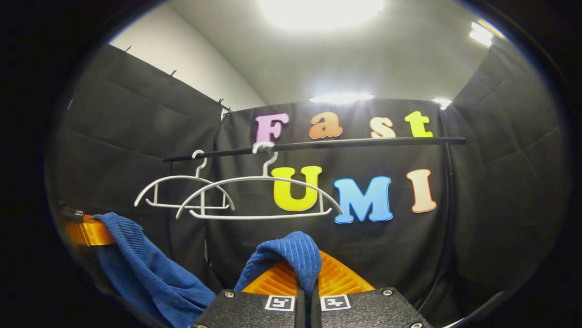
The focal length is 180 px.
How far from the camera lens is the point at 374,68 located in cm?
209.7

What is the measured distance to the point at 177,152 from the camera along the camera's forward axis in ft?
3.143

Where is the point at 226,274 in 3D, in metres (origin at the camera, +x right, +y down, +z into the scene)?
(-0.468, 0.844, 0.875)

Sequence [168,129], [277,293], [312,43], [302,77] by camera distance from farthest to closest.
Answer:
[302,77] → [312,43] → [168,129] → [277,293]

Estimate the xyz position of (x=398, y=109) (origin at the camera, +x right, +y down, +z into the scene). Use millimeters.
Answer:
(794, -483, 1038)

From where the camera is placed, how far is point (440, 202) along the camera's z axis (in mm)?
701

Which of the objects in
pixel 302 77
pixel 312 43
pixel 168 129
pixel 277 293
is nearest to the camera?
pixel 277 293

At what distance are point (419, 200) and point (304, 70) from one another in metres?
2.628

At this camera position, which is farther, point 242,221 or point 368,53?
point 368,53

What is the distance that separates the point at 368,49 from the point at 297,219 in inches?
102.90

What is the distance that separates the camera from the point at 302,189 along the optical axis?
1027mm

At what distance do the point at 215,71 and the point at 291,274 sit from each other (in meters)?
2.804

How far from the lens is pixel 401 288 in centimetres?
58.0

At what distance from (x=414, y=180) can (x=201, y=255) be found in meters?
1.486

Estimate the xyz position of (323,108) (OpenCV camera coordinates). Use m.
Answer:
(0.230, -0.469, 1.197)

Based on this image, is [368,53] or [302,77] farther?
[302,77]

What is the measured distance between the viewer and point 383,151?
3.170ft

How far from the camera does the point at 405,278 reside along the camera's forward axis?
23.81 inches

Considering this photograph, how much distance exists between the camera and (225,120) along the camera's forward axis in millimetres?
1380

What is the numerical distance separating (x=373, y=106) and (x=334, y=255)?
1.178 m

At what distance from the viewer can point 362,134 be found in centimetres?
104.9

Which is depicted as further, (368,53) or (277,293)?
(368,53)

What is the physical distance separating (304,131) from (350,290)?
3.779 ft
